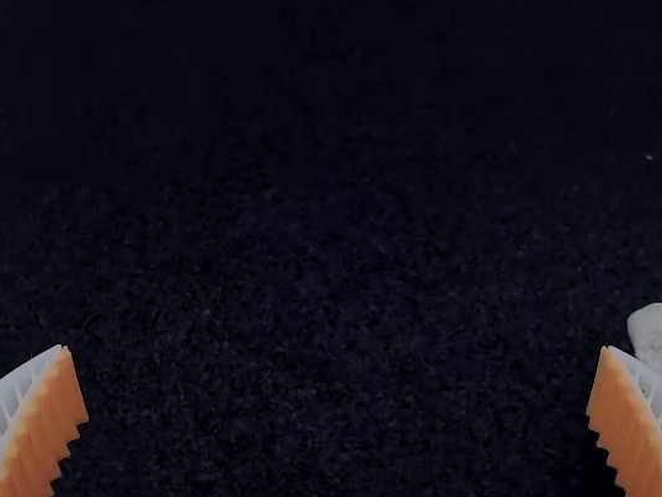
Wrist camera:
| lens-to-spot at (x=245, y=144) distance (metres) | 0.239 |
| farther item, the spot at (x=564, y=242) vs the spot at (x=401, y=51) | spot at (x=401, y=51) |
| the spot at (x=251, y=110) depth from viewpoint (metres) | 0.249 |
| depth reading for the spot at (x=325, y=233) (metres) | 0.217 |
